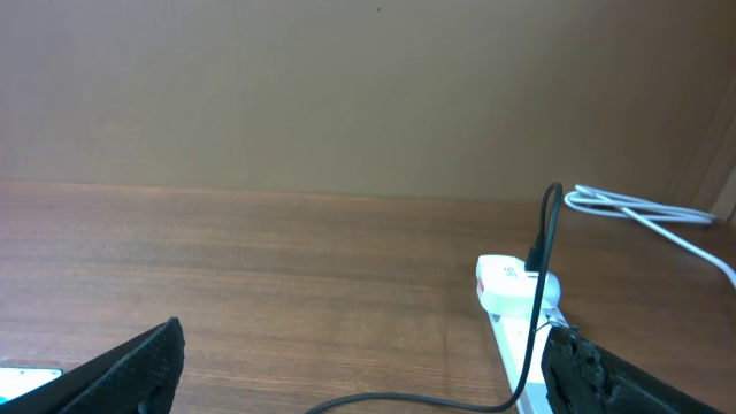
Q1. Is the phone leftward or rightward of the gripper?
A1. left

Q2. Depth estimate for the phone, please. (in mm) Just the number.
A2. 294

